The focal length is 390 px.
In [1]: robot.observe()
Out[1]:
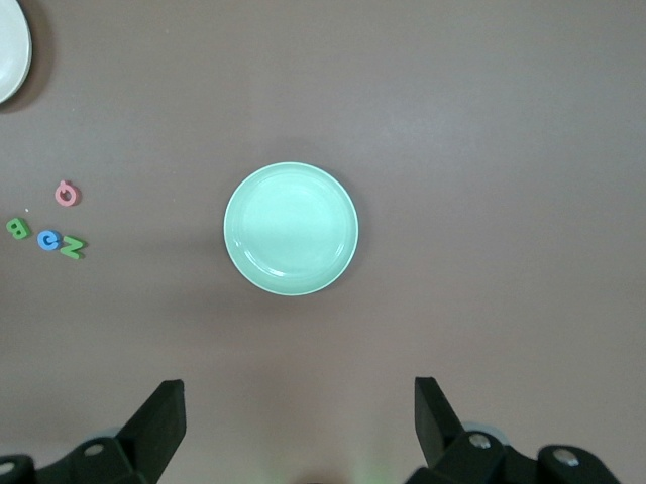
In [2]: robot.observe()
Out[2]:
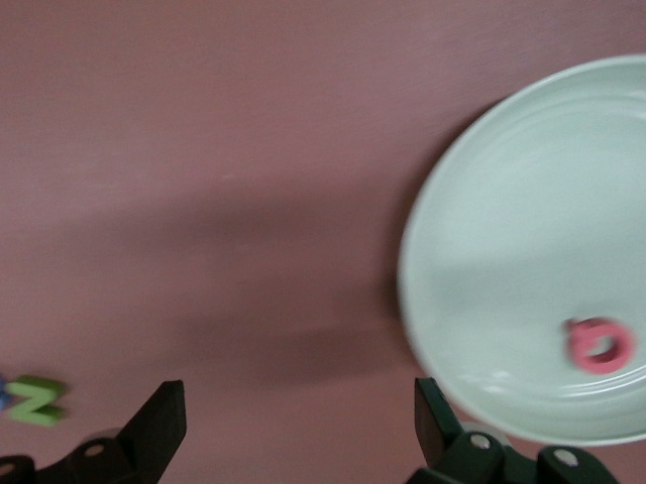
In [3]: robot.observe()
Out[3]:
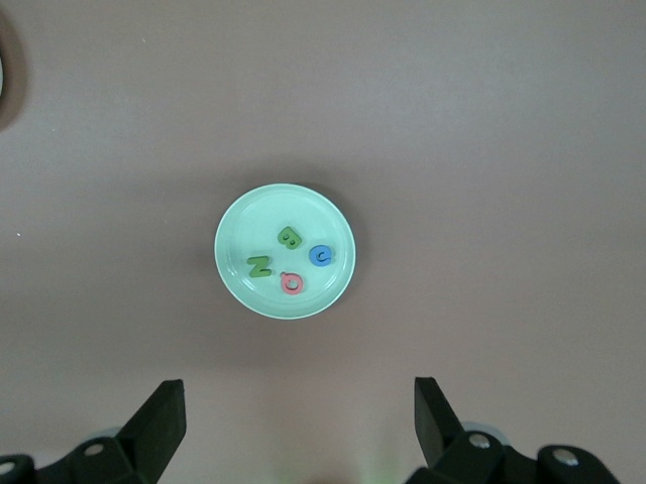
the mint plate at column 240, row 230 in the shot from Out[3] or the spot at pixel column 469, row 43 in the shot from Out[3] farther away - the mint plate at column 240, row 230 in the shot from Out[3]
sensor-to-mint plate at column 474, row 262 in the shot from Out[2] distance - 214 mm
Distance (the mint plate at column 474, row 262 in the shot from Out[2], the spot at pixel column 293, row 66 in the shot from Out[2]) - 143 mm
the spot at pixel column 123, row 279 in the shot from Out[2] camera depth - 238 mm
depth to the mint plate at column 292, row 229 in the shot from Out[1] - 595 mm
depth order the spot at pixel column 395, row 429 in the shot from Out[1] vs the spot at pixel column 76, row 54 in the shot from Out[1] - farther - the spot at pixel column 395, row 429 in the shot from Out[1]
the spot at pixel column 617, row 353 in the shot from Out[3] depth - 580 mm
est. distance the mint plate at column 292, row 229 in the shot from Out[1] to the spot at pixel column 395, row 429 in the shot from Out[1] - 379 mm
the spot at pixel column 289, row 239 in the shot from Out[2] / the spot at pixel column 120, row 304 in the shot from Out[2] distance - 116 mm
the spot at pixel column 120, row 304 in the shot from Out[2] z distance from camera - 242 mm
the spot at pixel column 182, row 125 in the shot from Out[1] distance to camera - 579 mm
